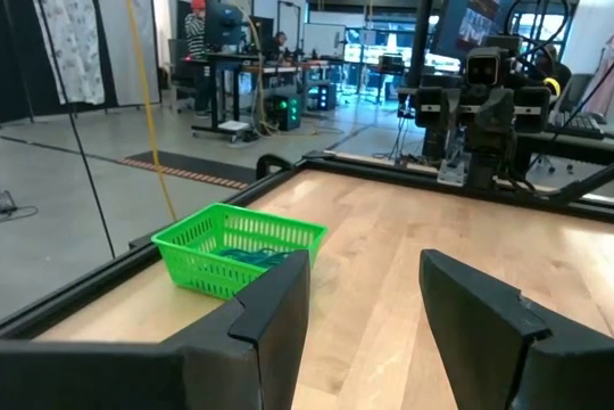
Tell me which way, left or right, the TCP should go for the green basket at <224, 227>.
Left, as far as I can tell.
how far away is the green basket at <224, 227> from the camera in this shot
45.4 centimetres.
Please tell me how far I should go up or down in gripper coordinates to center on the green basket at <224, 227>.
Shift 12.1 centimetres down.
